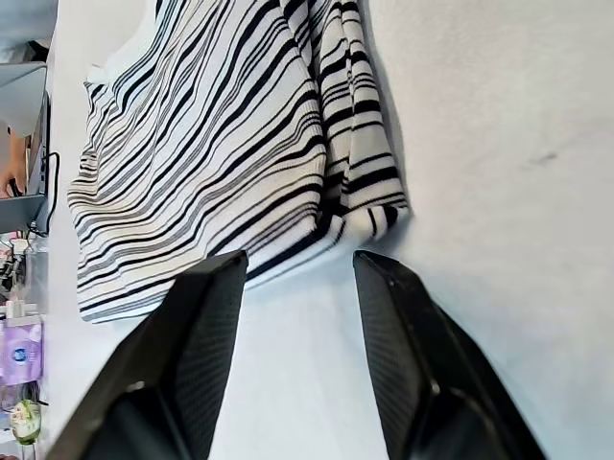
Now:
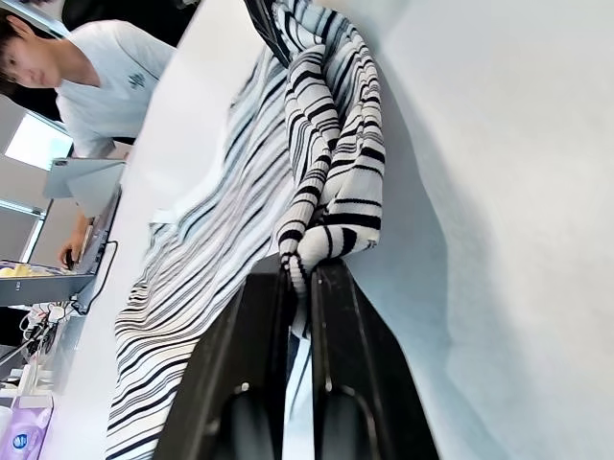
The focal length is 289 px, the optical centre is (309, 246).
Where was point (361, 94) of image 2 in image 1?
out of view
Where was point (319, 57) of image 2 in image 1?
out of view
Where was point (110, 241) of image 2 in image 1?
[51, 153]
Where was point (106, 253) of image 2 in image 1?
[49, 170]
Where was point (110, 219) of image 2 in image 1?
[45, 132]
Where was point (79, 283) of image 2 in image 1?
[32, 206]
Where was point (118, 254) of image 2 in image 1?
[62, 165]
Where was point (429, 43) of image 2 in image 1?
out of view
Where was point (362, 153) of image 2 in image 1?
moved
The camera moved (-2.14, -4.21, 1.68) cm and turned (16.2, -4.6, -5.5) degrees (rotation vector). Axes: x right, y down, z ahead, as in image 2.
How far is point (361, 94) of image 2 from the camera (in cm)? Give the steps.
Match in image 1: out of view, so can't triangulate
Estimated depth ≈ 14.7 cm
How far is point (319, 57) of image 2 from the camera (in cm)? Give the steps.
Match in image 1: out of view, so can't triangulate
Estimated depth ≈ 17.7 cm
